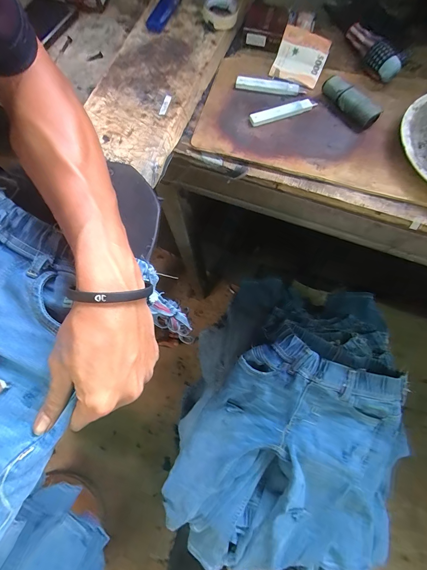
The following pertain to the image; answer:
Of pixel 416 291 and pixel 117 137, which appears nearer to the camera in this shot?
pixel 117 137

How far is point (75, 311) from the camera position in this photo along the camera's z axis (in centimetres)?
20.8

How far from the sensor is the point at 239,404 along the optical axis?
0.55m

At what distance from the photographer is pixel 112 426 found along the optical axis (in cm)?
100.3

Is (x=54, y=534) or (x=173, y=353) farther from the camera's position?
(x=173, y=353)

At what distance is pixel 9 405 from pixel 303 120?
1.480ft

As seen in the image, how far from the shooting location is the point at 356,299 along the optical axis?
73.2 centimetres

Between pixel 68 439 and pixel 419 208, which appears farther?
pixel 68 439

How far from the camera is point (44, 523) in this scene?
611mm

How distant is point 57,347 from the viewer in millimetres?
213

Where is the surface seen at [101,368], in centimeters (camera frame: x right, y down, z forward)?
(-8.6, 6.4, 20.8)

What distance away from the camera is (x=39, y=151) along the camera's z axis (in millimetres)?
240

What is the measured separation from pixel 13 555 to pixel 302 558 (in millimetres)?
597

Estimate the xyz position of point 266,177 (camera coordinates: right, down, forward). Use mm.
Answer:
(66, -133, 336)

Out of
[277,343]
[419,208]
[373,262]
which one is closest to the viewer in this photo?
[419,208]

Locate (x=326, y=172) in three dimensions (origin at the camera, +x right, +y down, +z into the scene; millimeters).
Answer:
(138, -138, 331)

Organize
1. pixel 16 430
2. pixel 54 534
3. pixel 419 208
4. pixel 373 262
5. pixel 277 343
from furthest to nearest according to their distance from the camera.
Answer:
pixel 373 262 > pixel 54 534 > pixel 277 343 > pixel 419 208 > pixel 16 430

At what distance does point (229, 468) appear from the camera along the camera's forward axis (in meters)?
0.54

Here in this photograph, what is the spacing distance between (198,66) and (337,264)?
2.769 ft

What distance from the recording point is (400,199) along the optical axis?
1.055 feet

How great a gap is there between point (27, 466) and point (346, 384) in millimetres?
461

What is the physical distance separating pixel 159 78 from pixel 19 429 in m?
0.42

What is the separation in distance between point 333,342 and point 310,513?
0.34m
